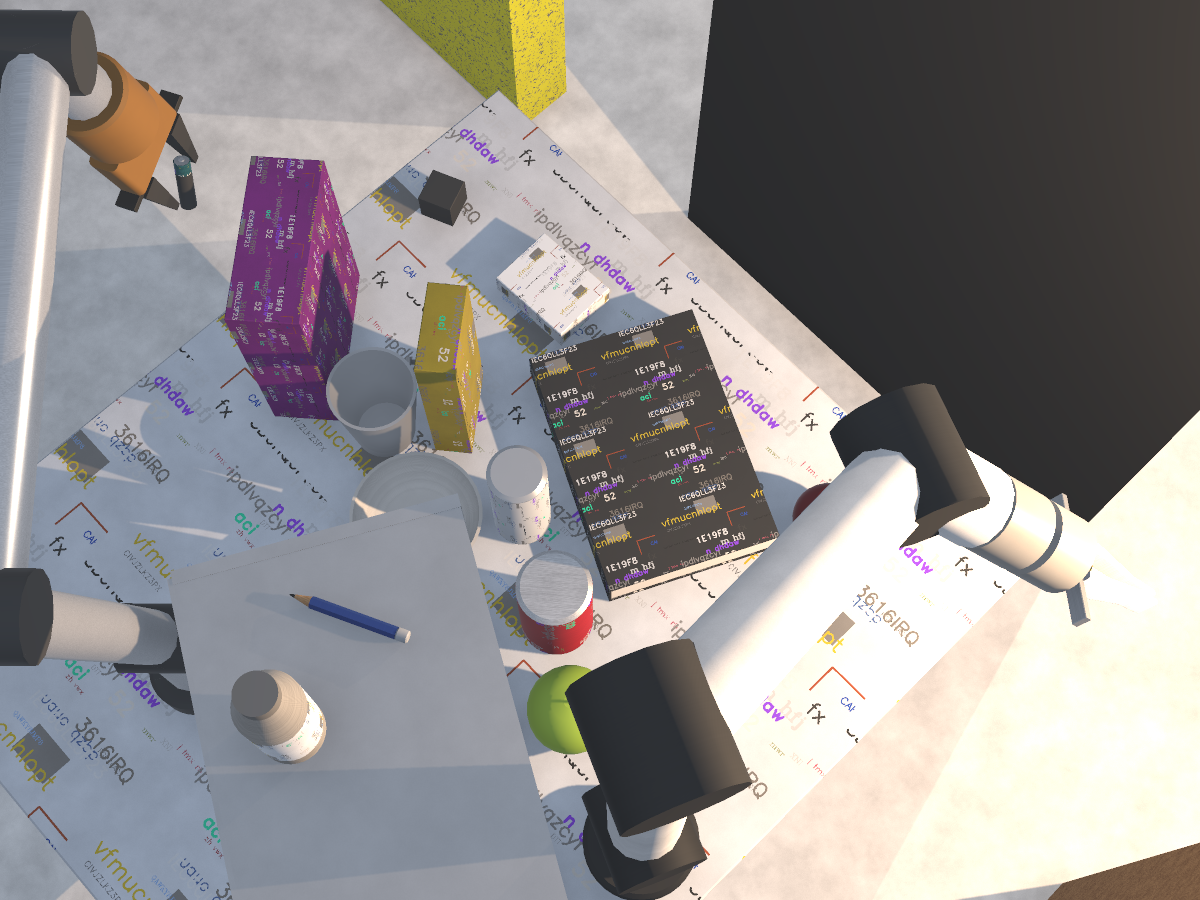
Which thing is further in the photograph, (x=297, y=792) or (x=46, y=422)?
(x=46, y=422)

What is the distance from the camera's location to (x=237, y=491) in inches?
59.35

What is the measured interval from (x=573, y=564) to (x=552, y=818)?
233 millimetres

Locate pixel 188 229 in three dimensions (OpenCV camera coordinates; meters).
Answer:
(-0.626, -0.336, 2.432)

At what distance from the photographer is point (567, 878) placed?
139.0 cm

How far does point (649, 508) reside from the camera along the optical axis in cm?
146.7

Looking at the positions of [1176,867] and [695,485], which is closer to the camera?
[695,485]

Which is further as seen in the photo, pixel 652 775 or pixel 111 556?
pixel 111 556

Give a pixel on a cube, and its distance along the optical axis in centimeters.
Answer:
(442, 197), 157.5 centimeters

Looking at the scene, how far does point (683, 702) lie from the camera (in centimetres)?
84.1

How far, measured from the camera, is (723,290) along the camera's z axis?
240.1cm

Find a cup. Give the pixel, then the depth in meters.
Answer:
(375,399), 1.525 meters

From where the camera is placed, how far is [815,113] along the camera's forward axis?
6.303 ft

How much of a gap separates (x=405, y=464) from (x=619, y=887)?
1.477 ft

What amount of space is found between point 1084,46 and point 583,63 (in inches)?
47.15

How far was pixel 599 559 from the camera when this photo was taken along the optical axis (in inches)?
57.12

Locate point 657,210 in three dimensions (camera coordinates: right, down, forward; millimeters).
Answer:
(88, -367, 2446)

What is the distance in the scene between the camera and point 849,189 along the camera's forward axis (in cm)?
198.7

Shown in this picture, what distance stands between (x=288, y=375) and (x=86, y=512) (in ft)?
0.817
